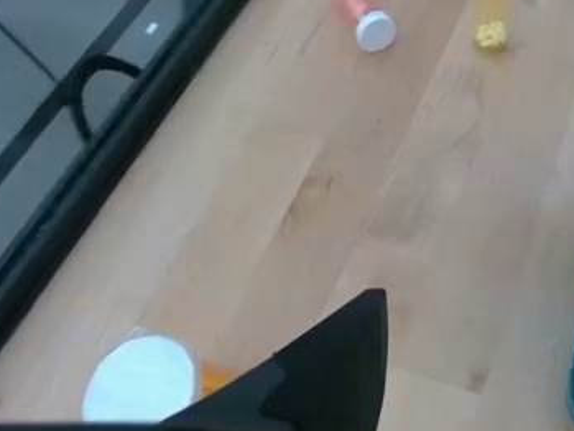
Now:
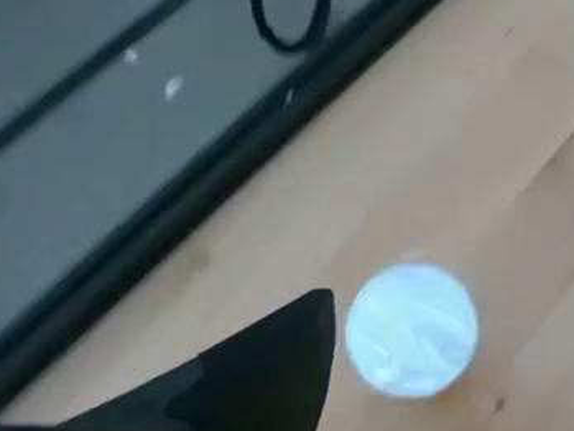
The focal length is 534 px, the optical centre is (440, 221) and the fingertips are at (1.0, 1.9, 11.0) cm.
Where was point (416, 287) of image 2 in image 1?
[144, 357]
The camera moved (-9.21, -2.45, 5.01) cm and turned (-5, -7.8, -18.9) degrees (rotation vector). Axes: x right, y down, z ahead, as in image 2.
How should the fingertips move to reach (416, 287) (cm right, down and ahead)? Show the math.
In image 1: (144, 357)
Lens distortion: small
With the camera's turn undone = (144, 357) rotated by (5, 7.8, 18.9) degrees = (216, 218)
Disparity in x = 216 - 416 = -200 px
Pixels from centre = 216 - 440 = -224 px
Depth = (focal length * move right - pixels from centre * move ahead) / disparity = (534 * (-9.21) - (-224) * 5.01) / (-200) = (-4918.14 - (-1122.24)) / (-200) = -3795.9 / (-200) = 19.0 cm
Right of the camera = (x - centre x) * depth / focal length = (416 - 440) * 19.0 / 534 = -0.9 cm
Down from the camera = (y - centre y) * depth / focal length = (287 - 221) * 19.0 / 534 = 2.3 cm
From the fingertips = (right, down, depth) - fingertips = (-0.9, 2.3, 19.0) - (1.0, 1.9, 11.0) = (-1.9, 0.4, 8.0) cm
Between the fingers? no
